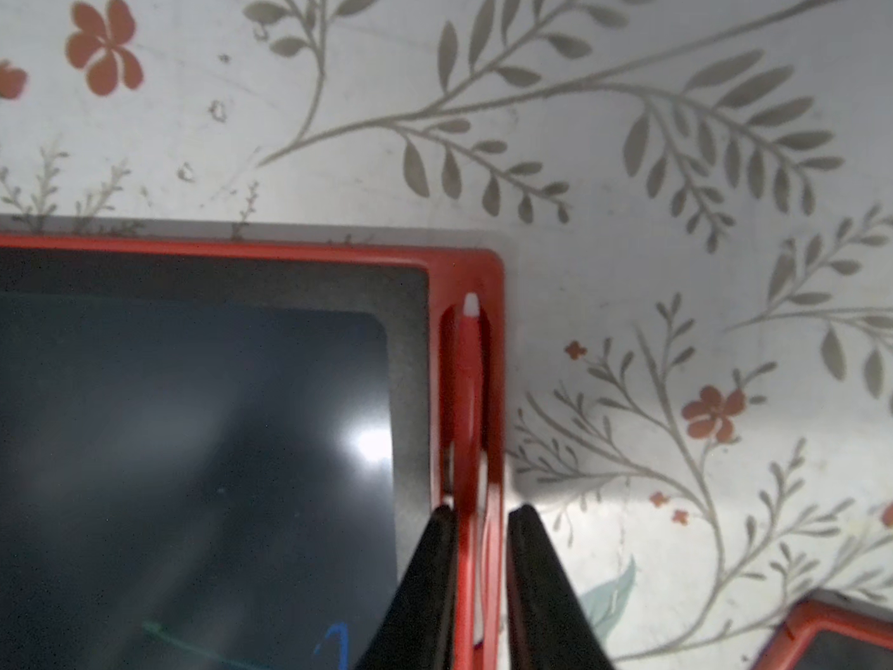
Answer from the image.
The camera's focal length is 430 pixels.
How far in front of the tool tip does the red stylus @ x=468, y=375 sit along the approach axis, ignoring sideways offset?
=> approximately 0.9 centimeters
For the red stylus @ x=468, y=375, what's the left/right correction for the gripper?
=> left: 0.5 centimeters
tell me up or down in the wrist image to point at the red stylus @ x=468, y=375
=> up
